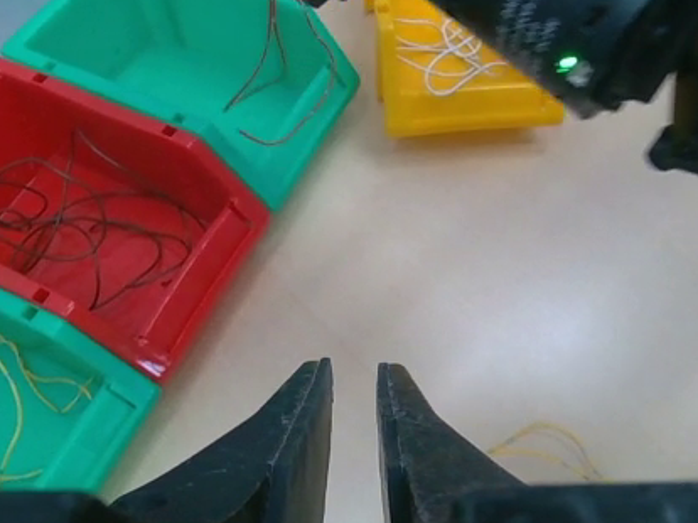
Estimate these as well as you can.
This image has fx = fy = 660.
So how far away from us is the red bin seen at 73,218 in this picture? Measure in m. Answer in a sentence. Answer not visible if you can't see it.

The red bin seen at 73,218 sits about 0.429m away.

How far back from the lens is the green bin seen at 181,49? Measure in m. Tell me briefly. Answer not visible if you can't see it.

Looks like 0.494m.

